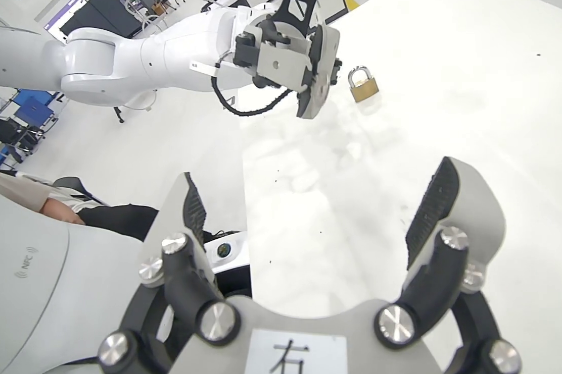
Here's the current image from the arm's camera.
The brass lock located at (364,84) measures 4 centimetres across.
